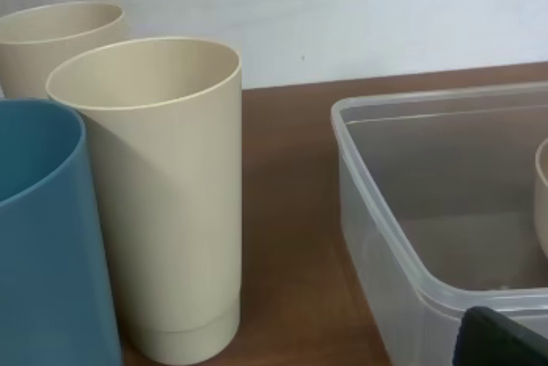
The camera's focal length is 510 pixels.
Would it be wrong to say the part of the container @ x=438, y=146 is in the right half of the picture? No
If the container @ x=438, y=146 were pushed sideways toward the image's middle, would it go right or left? Left
